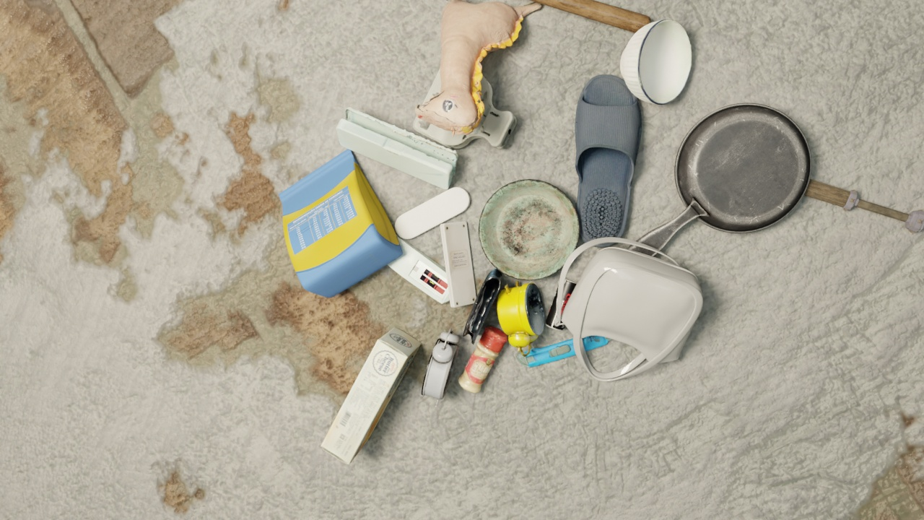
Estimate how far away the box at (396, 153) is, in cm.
106.5
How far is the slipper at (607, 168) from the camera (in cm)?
99.8
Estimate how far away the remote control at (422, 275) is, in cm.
109.7
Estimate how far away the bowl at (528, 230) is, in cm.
104.9
